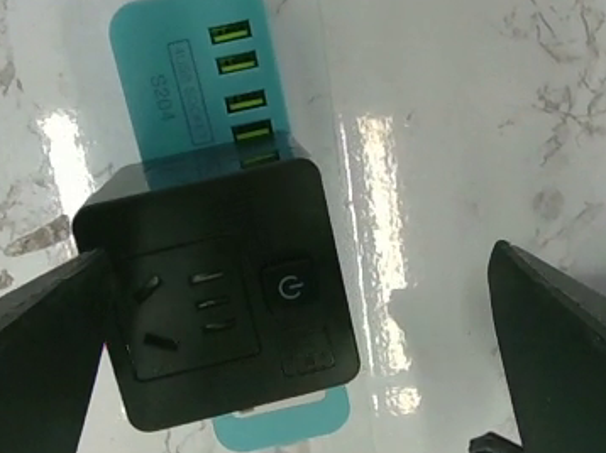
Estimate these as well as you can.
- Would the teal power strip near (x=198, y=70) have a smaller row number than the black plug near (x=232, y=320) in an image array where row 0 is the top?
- yes
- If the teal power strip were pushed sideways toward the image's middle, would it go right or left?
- right
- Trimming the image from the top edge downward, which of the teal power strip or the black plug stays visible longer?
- the black plug
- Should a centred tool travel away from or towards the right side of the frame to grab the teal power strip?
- away from
